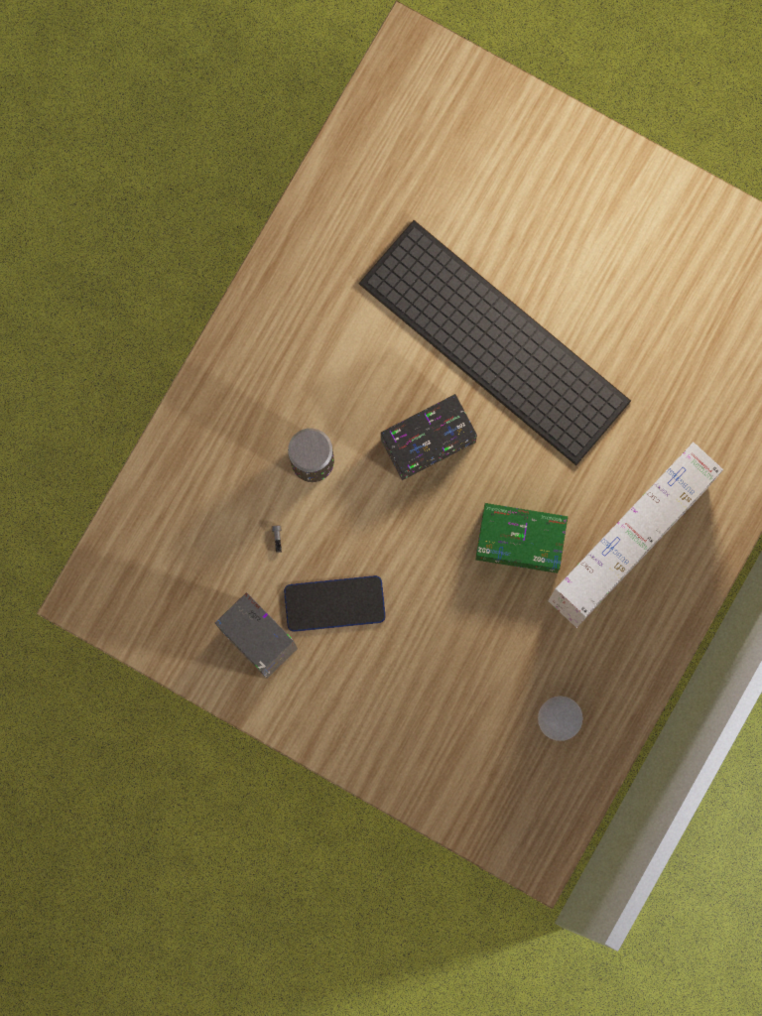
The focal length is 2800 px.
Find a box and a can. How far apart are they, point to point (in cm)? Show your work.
Box: at (429, 437), depth ≈ 418.3 cm
Can: at (311, 454), depth ≈ 413.7 cm
Difference across the image ≈ 17.7 cm
Depth difference = 418.3 - 413.7 = 4.6 cm
Straight-line distance = √(difference across the image² + depth difference²) = √(17.7² + 4.6²) = 18.3 cm
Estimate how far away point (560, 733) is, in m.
4.15
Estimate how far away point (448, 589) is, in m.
4.23
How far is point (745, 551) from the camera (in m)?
4.24
